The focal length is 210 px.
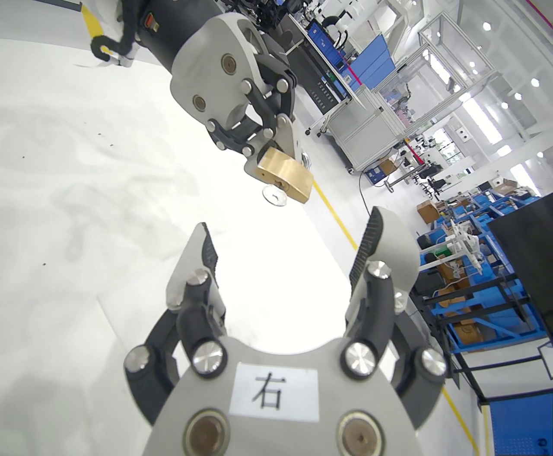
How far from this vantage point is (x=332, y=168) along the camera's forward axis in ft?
10.220

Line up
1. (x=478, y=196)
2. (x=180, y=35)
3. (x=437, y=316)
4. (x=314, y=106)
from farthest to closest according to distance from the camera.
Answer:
1. (x=478, y=196)
2. (x=314, y=106)
3. (x=437, y=316)
4. (x=180, y=35)

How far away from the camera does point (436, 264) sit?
2854mm

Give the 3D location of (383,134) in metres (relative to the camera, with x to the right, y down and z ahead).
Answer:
(1.570, -1.268, 3.144)

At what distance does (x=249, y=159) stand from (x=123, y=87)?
0.373 metres

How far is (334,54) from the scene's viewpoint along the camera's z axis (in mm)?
2730

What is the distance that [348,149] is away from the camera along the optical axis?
11.522 ft

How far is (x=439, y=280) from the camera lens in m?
2.118

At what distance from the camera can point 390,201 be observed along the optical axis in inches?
177.25

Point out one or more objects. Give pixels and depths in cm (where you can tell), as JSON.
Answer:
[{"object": "lock", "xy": [287, 173], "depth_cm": 16.0}, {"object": "key", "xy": [274, 195]}]

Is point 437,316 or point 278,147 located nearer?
point 278,147

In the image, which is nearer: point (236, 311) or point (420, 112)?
point (236, 311)

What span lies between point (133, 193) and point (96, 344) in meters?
0.190

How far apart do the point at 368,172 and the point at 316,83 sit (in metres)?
2.116

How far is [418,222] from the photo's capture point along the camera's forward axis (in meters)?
5.301

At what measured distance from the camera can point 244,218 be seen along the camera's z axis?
39.0 cm

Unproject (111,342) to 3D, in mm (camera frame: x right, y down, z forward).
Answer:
(-178, 131, 197)

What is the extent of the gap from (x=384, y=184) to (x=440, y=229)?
5.236 ft
